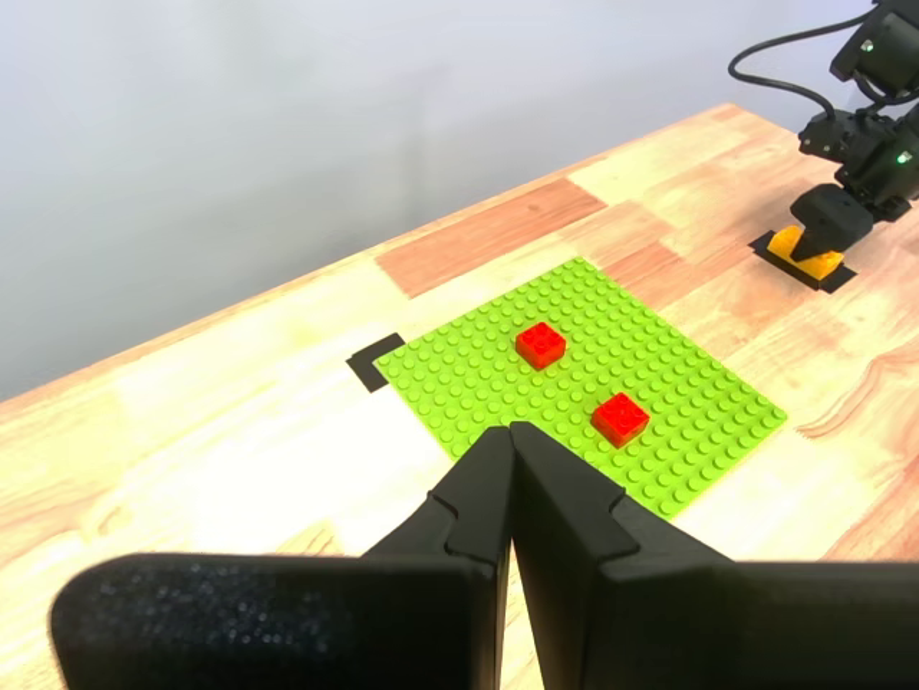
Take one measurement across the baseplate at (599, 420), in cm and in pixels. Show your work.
True size ≈ 25.5 cm
Edge pixels: (462, 314), (696, 495)
Size in pixels = √((696 - 462)² + (495 - 314)²) = 296 px
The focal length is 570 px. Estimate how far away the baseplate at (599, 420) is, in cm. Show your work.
Distance from the camera = focal length · true size / size in pixels = 570 · 25.5 / 296 = 49.1 cm
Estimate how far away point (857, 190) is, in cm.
52.4
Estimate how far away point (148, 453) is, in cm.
43.9
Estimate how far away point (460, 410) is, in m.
0.470
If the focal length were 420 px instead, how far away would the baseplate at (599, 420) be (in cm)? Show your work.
Distance from the camera = focal length · true size / size in pixels = 420 · 25.5 / 296 = 36.2 cm
